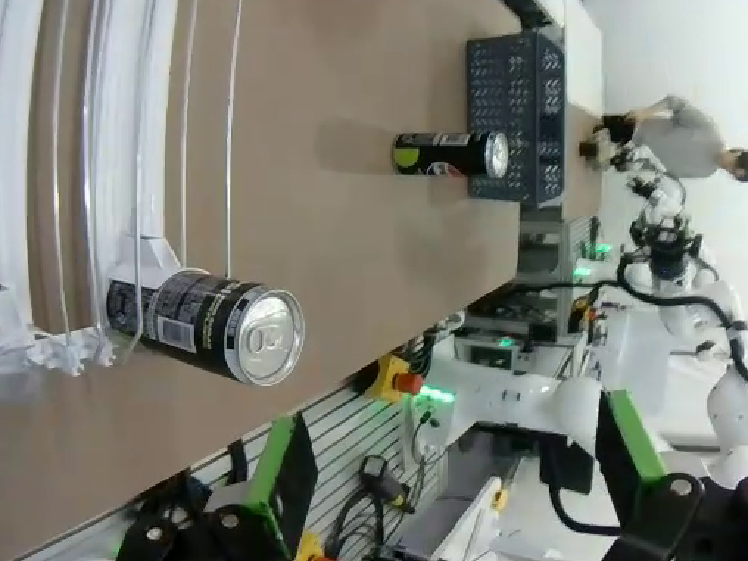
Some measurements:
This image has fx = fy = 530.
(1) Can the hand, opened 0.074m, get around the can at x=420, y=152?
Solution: Yes.
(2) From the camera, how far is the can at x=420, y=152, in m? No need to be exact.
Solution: About 0.66m from the camera.
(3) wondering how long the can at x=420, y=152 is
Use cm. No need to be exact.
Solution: Around 15cm, longest side.
